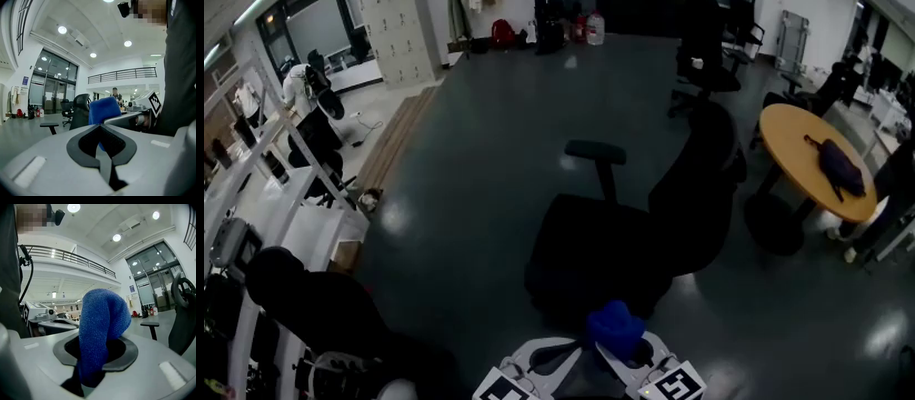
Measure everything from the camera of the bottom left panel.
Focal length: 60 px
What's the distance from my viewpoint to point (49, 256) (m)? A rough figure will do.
About 1.46 m.
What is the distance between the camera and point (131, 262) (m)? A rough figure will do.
About 3.50 m.
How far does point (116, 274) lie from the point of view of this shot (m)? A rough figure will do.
About 4.29 m.
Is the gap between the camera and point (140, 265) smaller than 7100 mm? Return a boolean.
True
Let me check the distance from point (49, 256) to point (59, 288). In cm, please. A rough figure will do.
About 155 cm.
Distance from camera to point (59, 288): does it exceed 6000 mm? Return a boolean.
False
